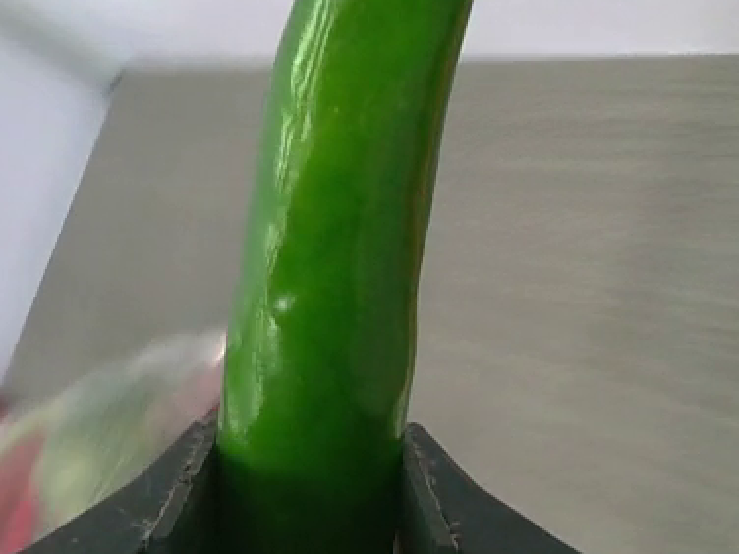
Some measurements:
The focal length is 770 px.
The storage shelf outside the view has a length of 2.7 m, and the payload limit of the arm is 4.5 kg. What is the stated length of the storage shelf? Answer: The stated length of the storage shelf is 2.7 m.
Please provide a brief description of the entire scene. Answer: A glossy green pepper stands upright between two dark gripper fingers at the bottom of the view. Behind it is a plain greyish surface with pale areas along its top and left edges. A blurry item with pale green and red patches lies at the lower left.
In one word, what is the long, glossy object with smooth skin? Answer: Pepper
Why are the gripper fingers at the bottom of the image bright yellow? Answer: The gripper fingers are not bright yellow; they are dark, nearly black.
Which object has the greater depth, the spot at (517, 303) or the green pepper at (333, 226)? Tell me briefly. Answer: My answer is the spot at (517, 303).
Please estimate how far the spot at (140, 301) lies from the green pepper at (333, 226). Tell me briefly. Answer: That's roughly 67.5 cm.
